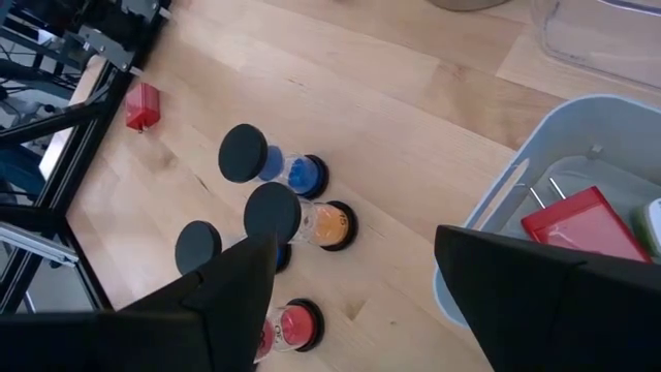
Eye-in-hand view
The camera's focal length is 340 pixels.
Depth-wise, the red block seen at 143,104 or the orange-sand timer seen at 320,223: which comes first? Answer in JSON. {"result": "orange-sand timer"}
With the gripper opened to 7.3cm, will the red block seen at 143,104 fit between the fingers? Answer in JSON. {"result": true}
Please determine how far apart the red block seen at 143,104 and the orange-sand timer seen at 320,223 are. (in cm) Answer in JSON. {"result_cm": 37.4}
